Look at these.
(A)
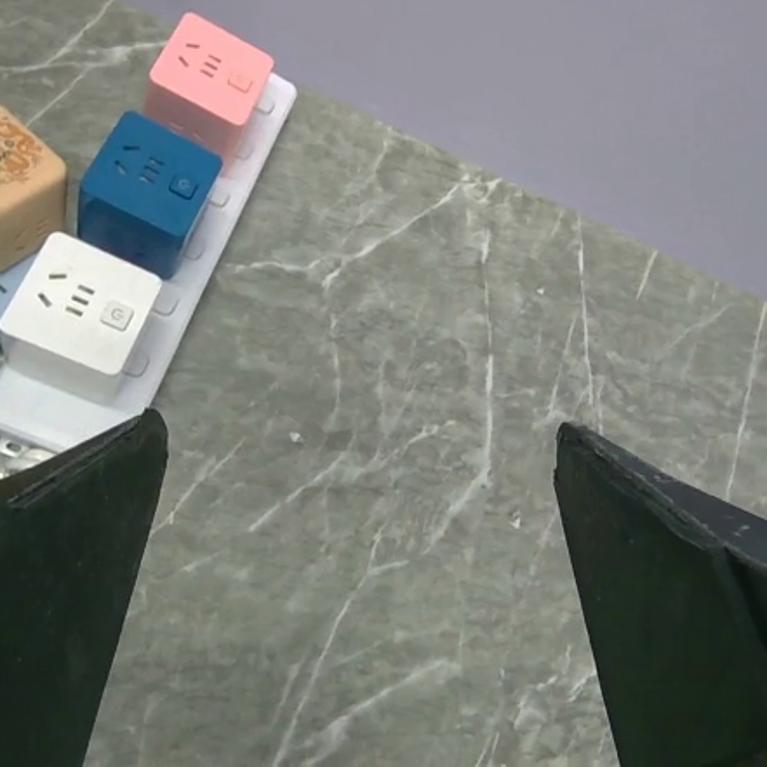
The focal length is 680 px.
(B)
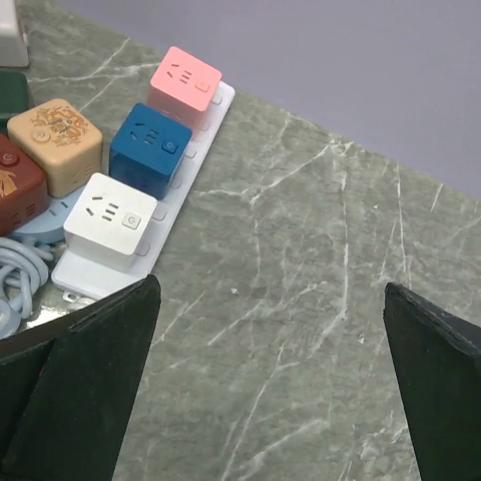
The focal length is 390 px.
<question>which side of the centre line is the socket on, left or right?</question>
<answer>Left</answer>
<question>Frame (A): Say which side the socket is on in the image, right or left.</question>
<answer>Left</answer>
